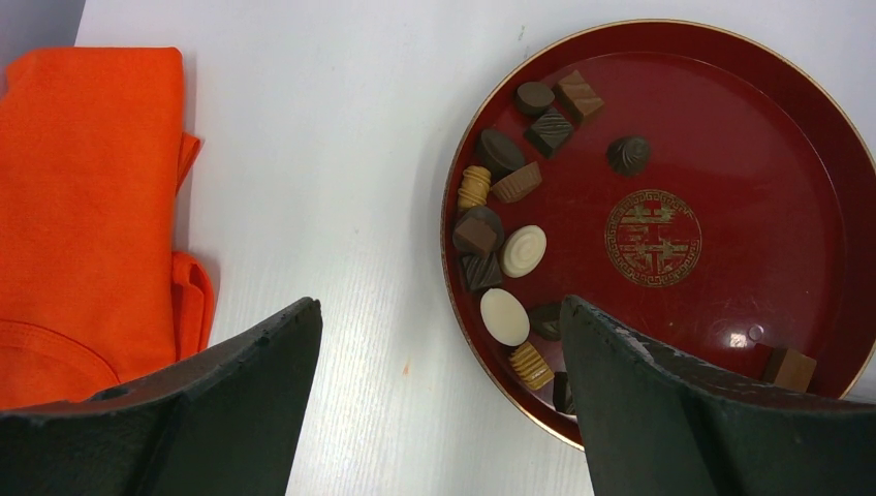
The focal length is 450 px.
1. Is the chocolate located at [549, 133] in the direction the gripper goes when it moves left in the camera image?
Options: yes | no
no
2. If this photo were rotated 180 degrees, which side would the round red plate located at [758, 180] be on, right or left?
Options: left | right
left
